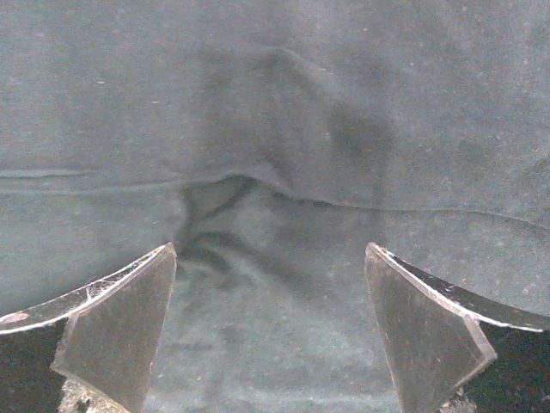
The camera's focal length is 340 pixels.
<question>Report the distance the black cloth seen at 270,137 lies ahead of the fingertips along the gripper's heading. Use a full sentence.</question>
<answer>Ignoring sideways offset, the black cloth seen at 270,137 is ahead of the fingertips along the approach axis by 4.6 cm.</answer>
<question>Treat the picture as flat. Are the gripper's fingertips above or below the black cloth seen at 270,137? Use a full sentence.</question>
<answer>In the picture, the gripper's fingertips are below the black cloth seen at 270,137.</answer>
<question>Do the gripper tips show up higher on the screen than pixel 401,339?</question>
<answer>Yes.</answer>
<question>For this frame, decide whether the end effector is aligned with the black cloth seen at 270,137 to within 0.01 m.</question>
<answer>No</answer>
